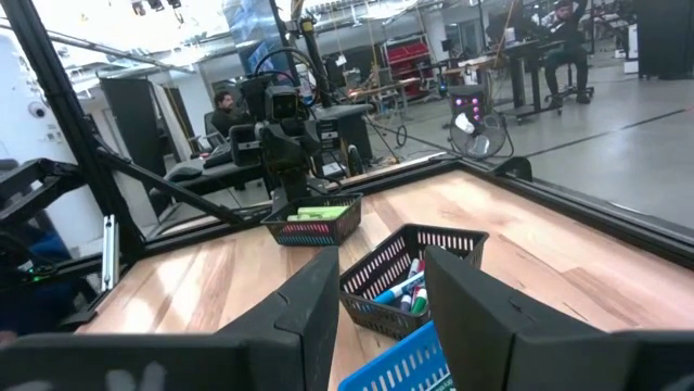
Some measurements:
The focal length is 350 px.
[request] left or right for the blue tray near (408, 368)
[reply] Pretty sure it's right.
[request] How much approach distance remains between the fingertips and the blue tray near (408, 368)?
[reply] Around 0.100 metres to go.
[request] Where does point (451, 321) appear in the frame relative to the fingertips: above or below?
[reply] In the frame, point (451, 321) is below the fingertips.
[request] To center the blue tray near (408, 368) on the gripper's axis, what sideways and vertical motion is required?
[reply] It's 0.033 metres to the right and 0.150 metres down in the gripper's frame.
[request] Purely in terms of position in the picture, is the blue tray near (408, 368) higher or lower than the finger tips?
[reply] The blue tray near (408, 368) is lower in the picture.
